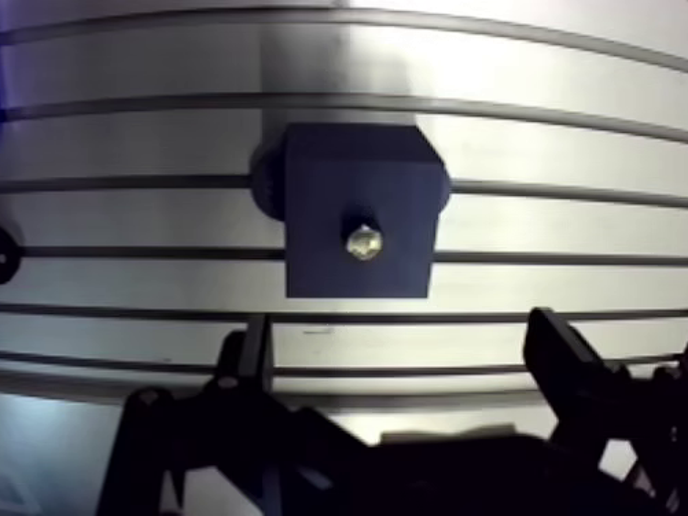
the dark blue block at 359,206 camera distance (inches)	9.7
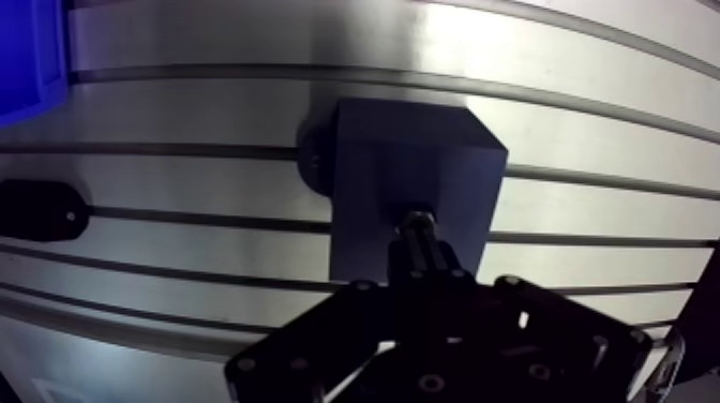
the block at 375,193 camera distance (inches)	6.9
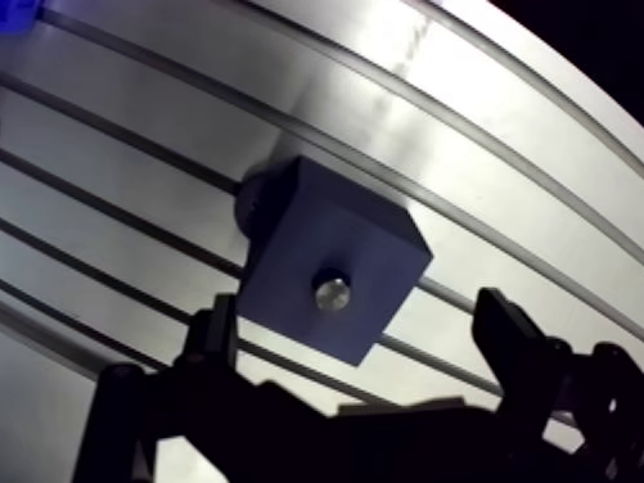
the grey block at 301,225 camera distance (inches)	9.0
